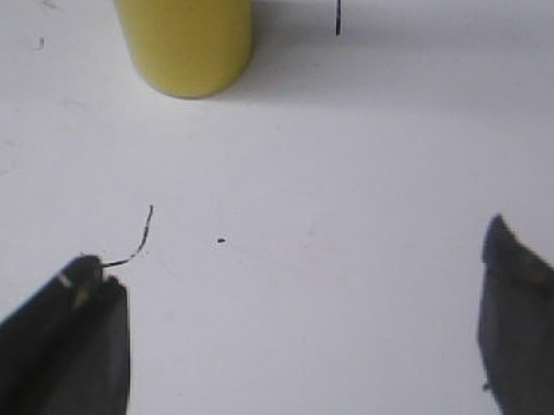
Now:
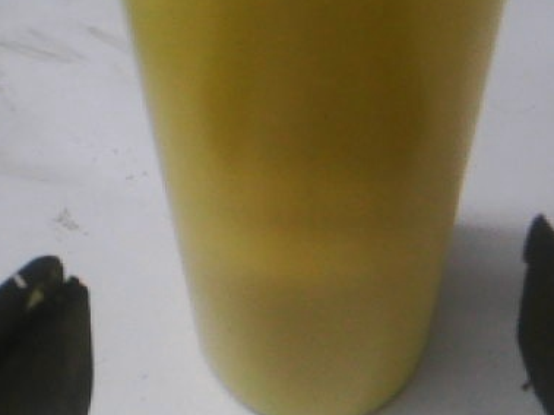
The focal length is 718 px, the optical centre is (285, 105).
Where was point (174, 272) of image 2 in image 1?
[115, 30]
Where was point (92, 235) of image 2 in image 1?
[66, 11]
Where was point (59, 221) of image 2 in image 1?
[44, 3]
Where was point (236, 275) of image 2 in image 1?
[144, 19]
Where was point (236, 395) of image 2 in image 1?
[152, 86]
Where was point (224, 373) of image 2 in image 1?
[145, 75]
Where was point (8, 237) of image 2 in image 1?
[16, 13]
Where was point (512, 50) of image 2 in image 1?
out of view
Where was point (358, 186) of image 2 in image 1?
out of view
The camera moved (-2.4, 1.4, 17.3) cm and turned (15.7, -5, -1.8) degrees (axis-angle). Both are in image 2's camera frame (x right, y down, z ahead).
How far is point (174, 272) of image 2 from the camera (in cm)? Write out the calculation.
Same point in image 1: (115, 30)
Lens distortion: small
Without the rotation = (115, 30) rotated by (-15.7, 5, 1.8) degrees = (179, 224)
Disparity in y = 224 - 272 = -48 px
Pixels from centre = 224 - 105 = 119 px
Depth = (focal length * move down - pixels from centre * move ahead) / disparity = (718 * 1.4 - 119 * 17.3) / (-48) = (1005.2 - 2058.7) / (-48) = -1053.5 / (-48) = 21.9 cm
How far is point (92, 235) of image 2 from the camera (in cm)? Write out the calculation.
Same point in image 1: (66, 11)
Lens distortion: small
Without the rotation = (66, 11) rotated by (-15.7, 5, 1.8) degrees = (133, 203)
Disparity in x = 133 - 92 = 41 px
Pixels from centre = 133 - 285 = -152 px
Depth = (focal length * move right - pixels from centre * move ahead) / disparity = (718 * (-2.4) - (-152) * 17.3) / 41 = (-1723.2 - (-2629.6)) / 41 = 906.4 / 41 = 22.1 cm
